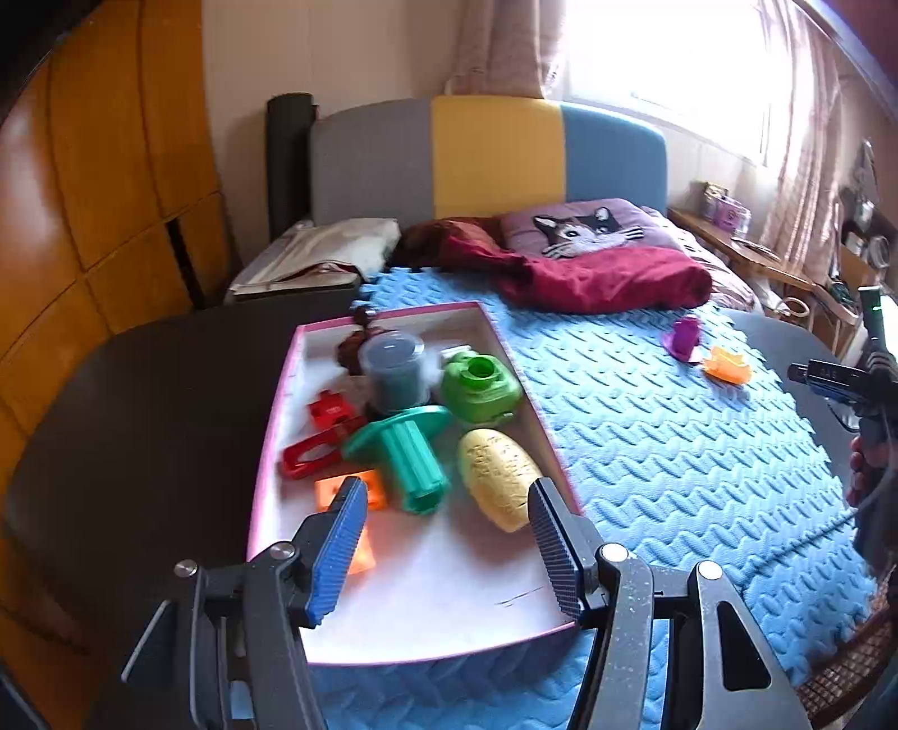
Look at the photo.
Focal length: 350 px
Hey, how wide's the green bottle?
(a) 3 cm
(b) 6 cm
(c) 10 cm

b

Work out whether the green bottle or the egg is the more distant one.
(a) the egg
(b) the green bottle

b

